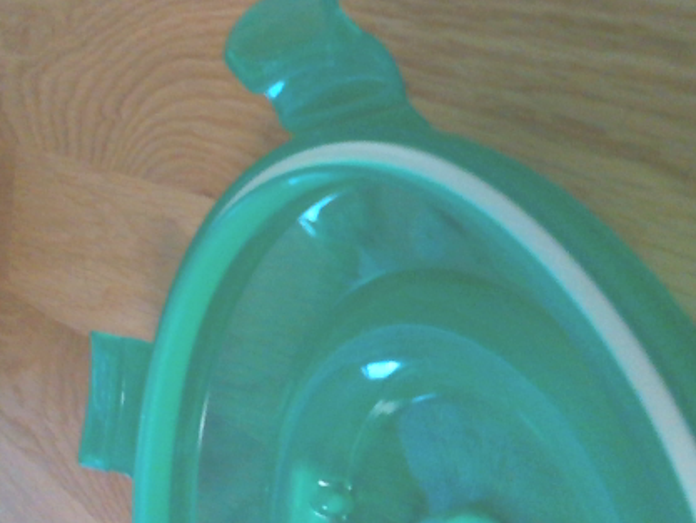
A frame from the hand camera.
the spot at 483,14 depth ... 169 mm
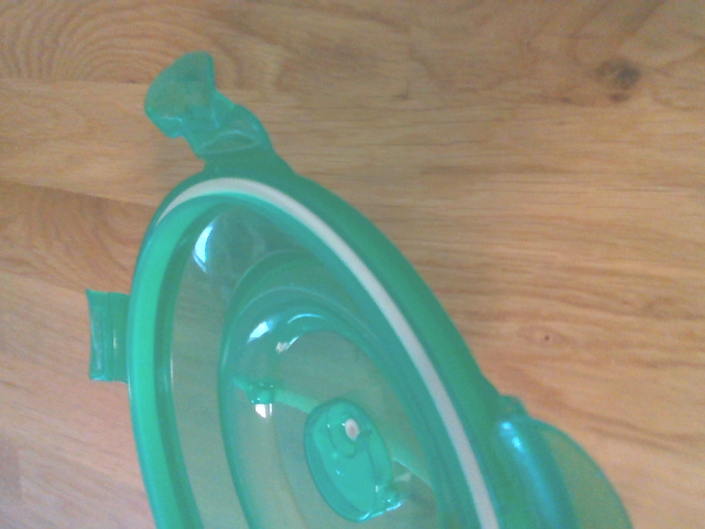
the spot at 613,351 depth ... 201 mm
